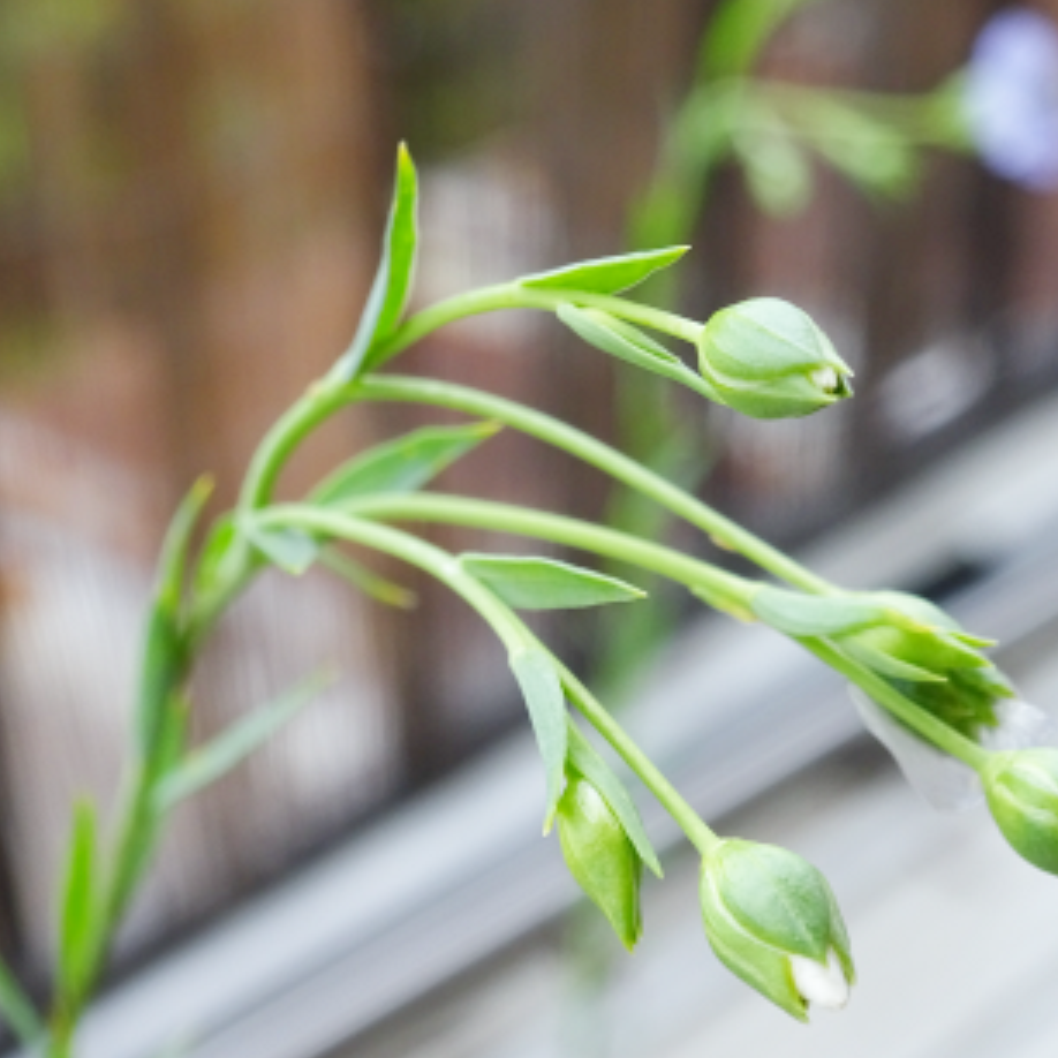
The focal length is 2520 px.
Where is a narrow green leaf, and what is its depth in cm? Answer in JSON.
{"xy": [167, 620], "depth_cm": 13.8}
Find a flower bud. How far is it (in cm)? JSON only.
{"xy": [599, 855], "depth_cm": 11.5}
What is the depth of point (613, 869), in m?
0.115
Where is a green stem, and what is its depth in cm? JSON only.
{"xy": [599, 461], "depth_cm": 11.9}
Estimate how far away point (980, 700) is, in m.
0.123
